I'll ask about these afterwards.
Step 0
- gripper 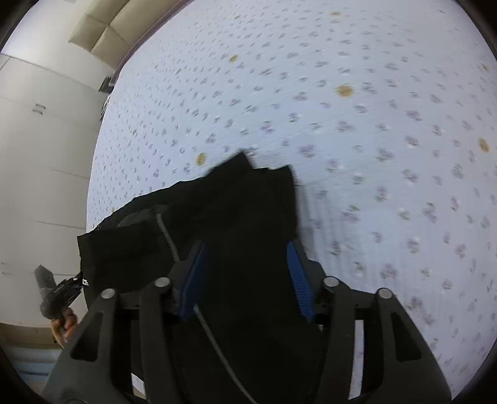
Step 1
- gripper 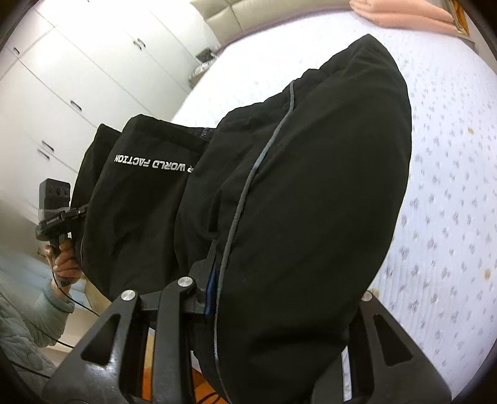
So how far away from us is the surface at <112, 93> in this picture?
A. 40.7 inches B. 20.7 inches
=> A
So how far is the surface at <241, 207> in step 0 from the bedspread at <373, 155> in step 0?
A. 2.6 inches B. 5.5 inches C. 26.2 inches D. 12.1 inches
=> B
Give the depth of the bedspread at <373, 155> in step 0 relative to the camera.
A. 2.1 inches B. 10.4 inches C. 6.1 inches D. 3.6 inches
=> C
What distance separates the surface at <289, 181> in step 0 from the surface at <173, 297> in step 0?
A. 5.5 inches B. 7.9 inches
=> A
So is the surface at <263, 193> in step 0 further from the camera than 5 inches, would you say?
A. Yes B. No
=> A
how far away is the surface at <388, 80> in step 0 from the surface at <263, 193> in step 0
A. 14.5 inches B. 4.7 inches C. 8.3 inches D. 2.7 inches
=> C
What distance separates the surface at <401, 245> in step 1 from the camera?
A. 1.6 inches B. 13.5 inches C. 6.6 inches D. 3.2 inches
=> C
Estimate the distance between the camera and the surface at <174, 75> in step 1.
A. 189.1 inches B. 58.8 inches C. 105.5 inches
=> B
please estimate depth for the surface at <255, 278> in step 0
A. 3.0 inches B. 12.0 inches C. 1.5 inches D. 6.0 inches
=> D
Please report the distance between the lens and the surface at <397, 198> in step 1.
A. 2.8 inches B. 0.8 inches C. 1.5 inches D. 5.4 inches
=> A
